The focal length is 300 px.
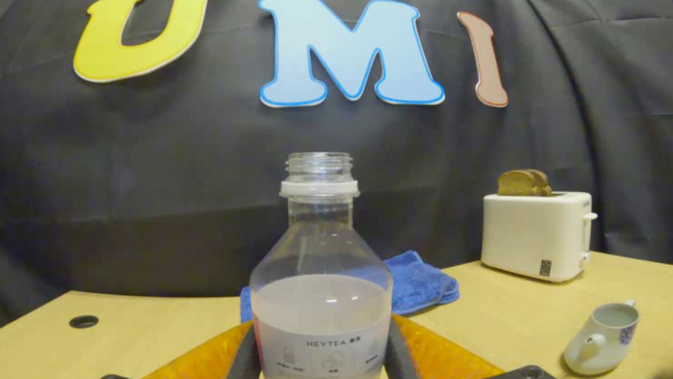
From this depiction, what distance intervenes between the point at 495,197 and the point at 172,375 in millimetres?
541

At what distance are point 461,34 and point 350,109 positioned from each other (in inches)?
14.67

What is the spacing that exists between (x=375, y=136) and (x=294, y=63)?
19.8 cm

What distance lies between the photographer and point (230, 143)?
44.7 cm

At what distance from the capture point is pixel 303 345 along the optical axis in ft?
0.310

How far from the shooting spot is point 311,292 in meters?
0.100

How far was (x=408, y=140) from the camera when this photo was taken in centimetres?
50.0

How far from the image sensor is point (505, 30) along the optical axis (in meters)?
0.613

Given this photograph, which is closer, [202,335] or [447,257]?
[202,335]

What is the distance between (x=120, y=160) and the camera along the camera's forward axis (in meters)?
0.397

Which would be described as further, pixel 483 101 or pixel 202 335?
pixel 483 101

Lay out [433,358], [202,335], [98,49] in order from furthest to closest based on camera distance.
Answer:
1. [98,49]
2. [202,335]
3. [433,358]

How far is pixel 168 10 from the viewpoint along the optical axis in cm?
40.2

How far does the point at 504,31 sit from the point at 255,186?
0.820m

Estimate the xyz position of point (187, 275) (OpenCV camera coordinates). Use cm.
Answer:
(-25.3, 16.7, 42.7)

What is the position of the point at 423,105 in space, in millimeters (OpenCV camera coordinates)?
(163, -175, 498)

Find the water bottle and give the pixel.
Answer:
(322, 315)

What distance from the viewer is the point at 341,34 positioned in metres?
0.462
